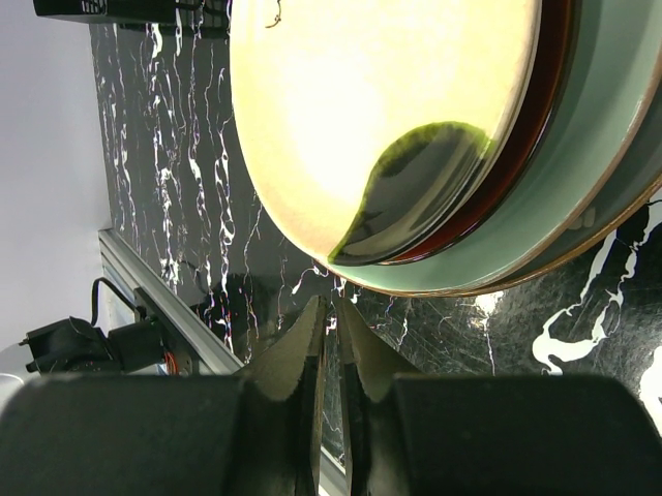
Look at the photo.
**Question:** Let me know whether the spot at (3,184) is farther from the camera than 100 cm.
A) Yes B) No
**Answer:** B

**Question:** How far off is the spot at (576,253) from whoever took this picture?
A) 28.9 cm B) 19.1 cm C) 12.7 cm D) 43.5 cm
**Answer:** C

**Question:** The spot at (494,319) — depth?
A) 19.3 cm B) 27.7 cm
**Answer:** A

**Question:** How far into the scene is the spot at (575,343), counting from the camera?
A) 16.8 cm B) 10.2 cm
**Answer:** A

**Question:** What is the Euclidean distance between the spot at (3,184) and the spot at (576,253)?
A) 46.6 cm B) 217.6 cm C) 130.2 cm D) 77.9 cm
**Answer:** D

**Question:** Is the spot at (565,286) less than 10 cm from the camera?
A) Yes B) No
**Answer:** B

